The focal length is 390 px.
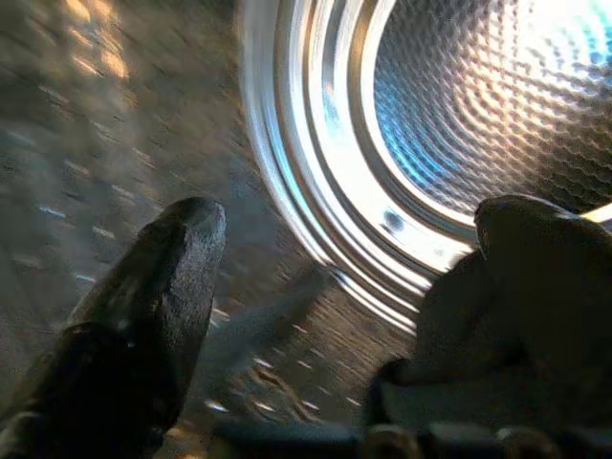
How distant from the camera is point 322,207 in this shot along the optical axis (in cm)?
52.0

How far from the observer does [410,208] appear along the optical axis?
0.501m

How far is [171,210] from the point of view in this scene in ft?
0.269

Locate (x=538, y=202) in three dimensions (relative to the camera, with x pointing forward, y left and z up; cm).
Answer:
(8.3, -5.0, 0.5)

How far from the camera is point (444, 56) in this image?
1.406 ft

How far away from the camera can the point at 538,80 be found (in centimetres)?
38.5

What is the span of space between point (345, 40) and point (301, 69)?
64 mm

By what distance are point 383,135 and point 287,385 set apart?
321 mm

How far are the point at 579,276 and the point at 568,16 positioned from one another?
15.66 inches

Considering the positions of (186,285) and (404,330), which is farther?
(404,330)

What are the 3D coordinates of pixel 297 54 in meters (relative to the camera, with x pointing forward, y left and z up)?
(0.479, 0.011, 0.212)

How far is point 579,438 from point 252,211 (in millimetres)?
511

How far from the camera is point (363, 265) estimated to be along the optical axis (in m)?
0.501

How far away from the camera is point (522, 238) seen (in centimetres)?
8.4

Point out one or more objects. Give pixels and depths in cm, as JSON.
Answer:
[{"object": "shiny perforated drum wall", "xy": [479, 105], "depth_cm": 42.2}]

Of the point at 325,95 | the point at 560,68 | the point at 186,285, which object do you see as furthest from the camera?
the point at 325,95

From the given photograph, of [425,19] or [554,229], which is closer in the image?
[554,229]

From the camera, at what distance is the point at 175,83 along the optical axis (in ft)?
1.541
